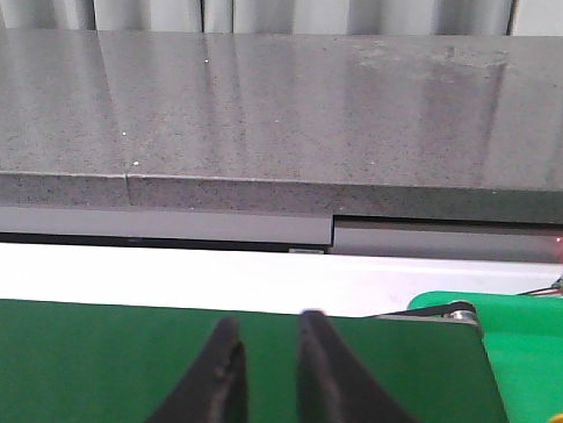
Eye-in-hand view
[INFO] point (112, 12) z-depth: 1104 millimetres
[INFO] further back: point (434, 216) or point (524, 353): point (434, 216)
[INFO] point (112, 12) ↔ point (57, 393) distance: 902 millimetres
[INFO] point (434, 216) ↔ point (524, 353) distance: 153 millimetres
[INFO] point (470, 201) camera distance: 578 millimetres
[INFO] point (235, 15) observed depth: 1077 millimetres
[INFO] point (57, 393) camera range: 381 millimetres
